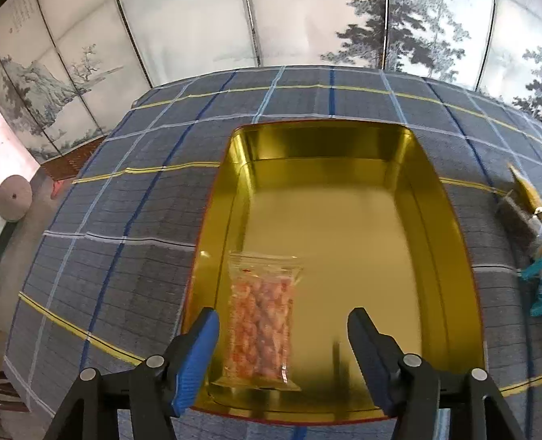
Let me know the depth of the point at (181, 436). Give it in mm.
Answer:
About 118 millimeters.
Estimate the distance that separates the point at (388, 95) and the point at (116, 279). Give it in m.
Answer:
About 0.465 meters.
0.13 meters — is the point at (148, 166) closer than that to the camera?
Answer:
No.
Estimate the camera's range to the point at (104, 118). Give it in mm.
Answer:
About 1082 millimeters.
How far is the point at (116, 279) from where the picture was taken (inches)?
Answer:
About 8.1 inches.
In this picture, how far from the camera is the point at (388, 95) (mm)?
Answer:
About 350 millimeters.
